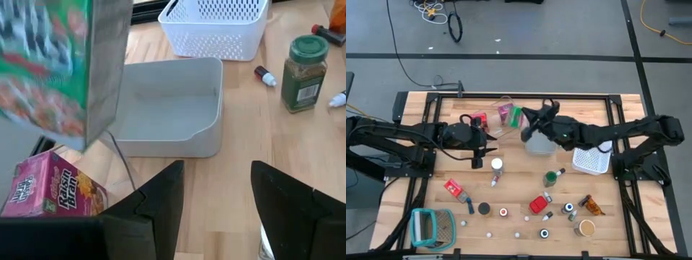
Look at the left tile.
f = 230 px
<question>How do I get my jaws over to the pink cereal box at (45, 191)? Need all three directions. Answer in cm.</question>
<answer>Left 15.9 cm, down 7.6 cm and forward 9.4 cm.</answer>
